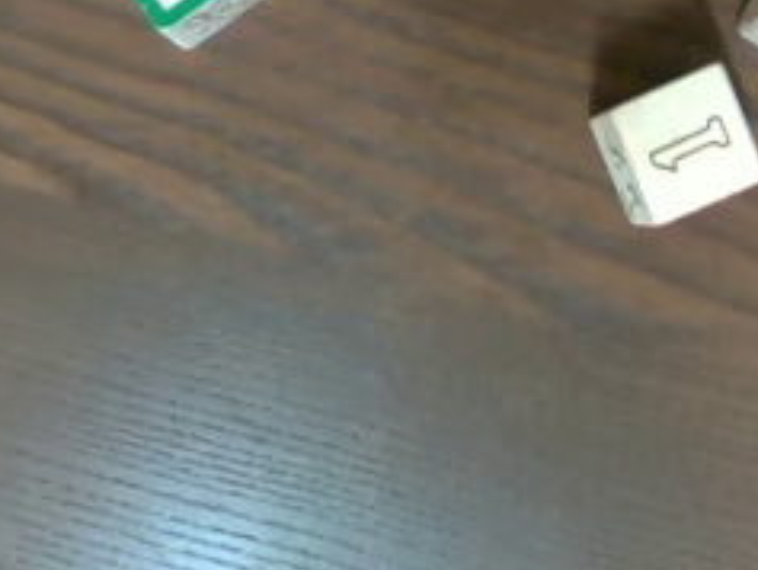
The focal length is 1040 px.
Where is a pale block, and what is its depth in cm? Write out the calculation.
Location: (676, 142)
Edges: (654, 89), (703, 207)
Size in pixels = √((703 − 654)² + (207 − 89)²) = 128 px
True size ≈ 3.0 cm
Distance from the camera = focal length × true size ÷ size in pixels = 1040 × 3.0 ÷ 128 = 24.4 cm
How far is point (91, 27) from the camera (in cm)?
27.7
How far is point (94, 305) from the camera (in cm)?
28.3
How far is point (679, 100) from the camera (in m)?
0.245
